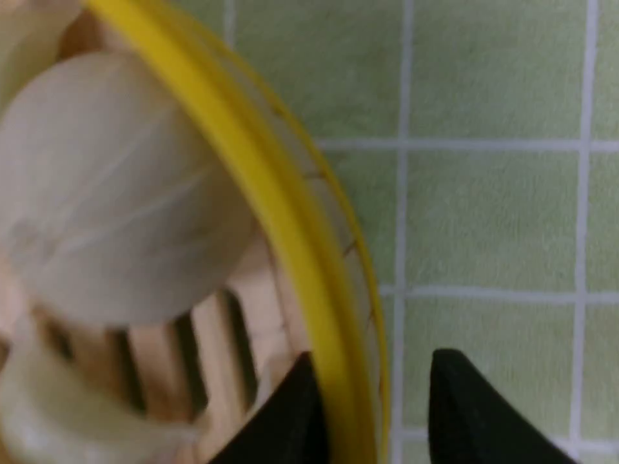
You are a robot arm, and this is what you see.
> Could you estimate how far the spot at (435, 208) is from the camera?
15.5cm
> Let me know the depth of the spot at (564, 104).
14.8cm
> The spot at (598, 386) from the spot at (336, 415), distance?
9.9cm
> Given the spot at (336, 415) and the spot at (589, 79), return the one farther from the camera.
the spot at (589, 79)
> Checking: how far is the spot at (415, 108) from my camera right now?
15.4cm
> Say whether the spot at (598, 386) is located less than 10cm from the camera that shot this. (Y/N)
N
